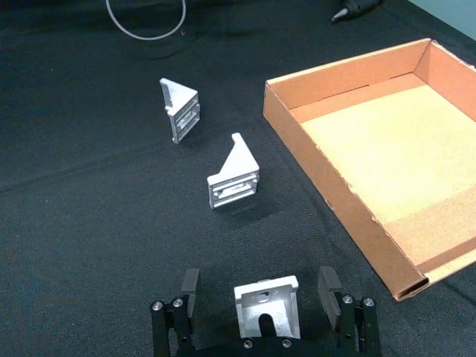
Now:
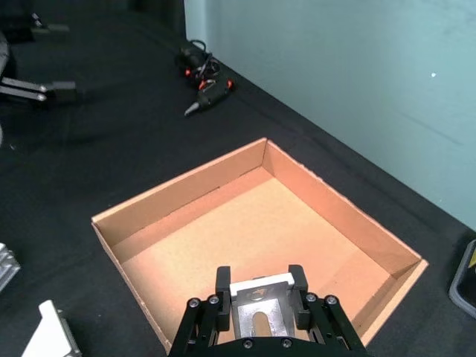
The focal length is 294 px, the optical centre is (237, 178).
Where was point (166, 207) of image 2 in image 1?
[322, 91]
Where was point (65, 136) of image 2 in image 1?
[223, 29]
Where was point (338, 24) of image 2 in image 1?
out of view
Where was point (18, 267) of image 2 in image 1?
[198, 118]
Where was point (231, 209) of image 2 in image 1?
[382, 105]
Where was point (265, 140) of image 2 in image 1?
[428, 40]
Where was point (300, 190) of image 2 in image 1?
[459, 97]
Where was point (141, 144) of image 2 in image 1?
[291, 42]
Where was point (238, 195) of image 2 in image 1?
[388, 94]
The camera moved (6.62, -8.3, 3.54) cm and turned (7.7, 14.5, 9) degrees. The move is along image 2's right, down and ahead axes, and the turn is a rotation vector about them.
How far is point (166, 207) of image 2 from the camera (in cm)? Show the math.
Same point in image 1: (322, 91)
Lens distortion: small
Corrected for the turn = (322, 91) rotated by (-7.7, -14.5, -9) degrees = (234, 129)
Disparity in y = 129 - 207 = -78 px
Pixels from centre = 129 - 178 = -49 px
Depth = (focal length · move down - pixels from centre · move ahead) / disparity = (294 · (-8.3) - (-49) · 3.54) / (-78) = (-2440.2 - (-173.46)) / (-78) = -2266.74 / (-78) = 29.1 cm
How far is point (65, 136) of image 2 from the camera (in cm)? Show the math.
Same point in image 1: (223, 29)
Lens distortion: small
Corrected for the turn = (223, 29) rotated by (-7.7, -14.5, -9) degrees = (129, 79)
Disparity in x = 129 - 65 = 64 px
Pixels from centre = 129 - 237 = -108 px
Depth = (focal length · move right - pixels from centre · move ahead) / disparity = (294 · 6.62 - (-108) · 3.54) / 64 = (1946.28 - (-382.32)) / 64 = 2328.6 / 64 = 36.4 cm
